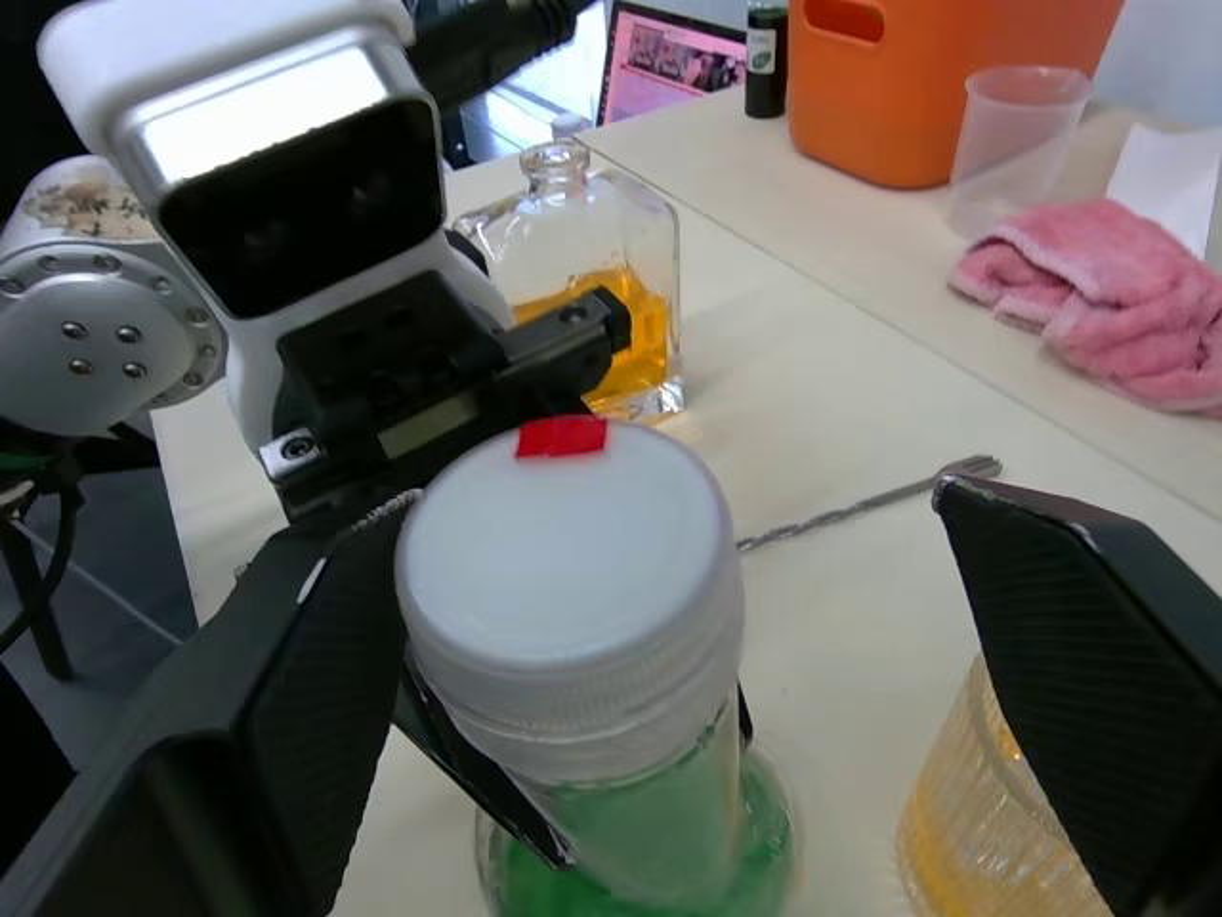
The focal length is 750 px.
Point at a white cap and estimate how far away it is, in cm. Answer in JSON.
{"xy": [569, 587], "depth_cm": 7.7}
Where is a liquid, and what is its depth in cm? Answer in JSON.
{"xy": [646, 367], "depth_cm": 35.9}
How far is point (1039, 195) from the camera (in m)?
0.48
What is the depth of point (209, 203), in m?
0.09
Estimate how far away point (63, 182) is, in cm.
19.3
